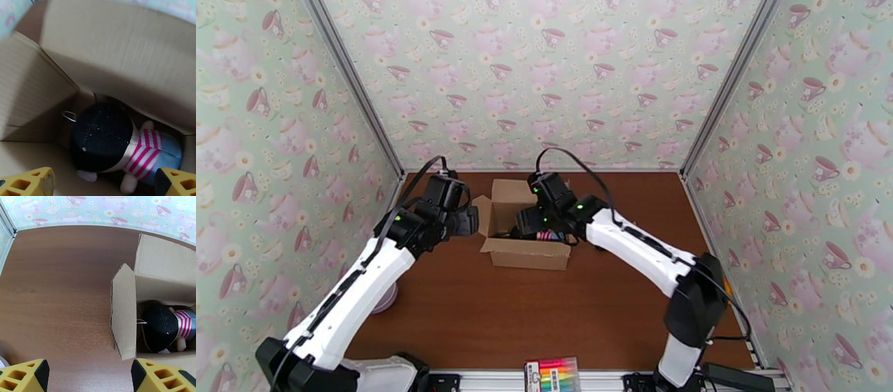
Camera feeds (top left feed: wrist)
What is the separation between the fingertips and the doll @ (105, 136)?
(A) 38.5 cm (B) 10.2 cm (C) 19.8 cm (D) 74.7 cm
B
